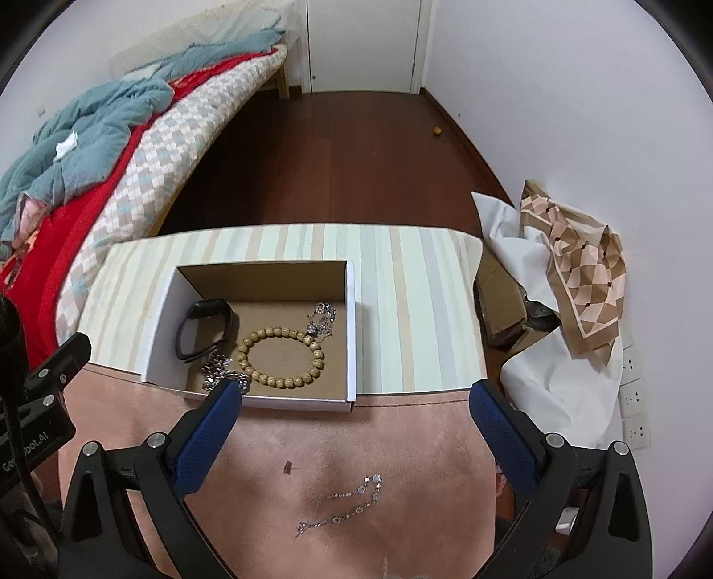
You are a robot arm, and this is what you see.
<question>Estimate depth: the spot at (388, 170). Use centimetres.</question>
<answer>Close to 112.7 centimetres.</answer>
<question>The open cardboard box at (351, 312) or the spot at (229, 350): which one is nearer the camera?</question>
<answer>That's the open cardboard box at (351, 312).</answer>
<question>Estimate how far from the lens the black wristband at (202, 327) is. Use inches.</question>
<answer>Estimated at 10.8 inches.</answer>
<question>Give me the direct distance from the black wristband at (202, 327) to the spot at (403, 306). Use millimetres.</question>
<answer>It's about 226 millimetres.</answer>
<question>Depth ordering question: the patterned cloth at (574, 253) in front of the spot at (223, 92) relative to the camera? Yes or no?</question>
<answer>yes</answer>
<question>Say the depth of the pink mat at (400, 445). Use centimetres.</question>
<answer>Looks like 22.7 centimetres.</answer>
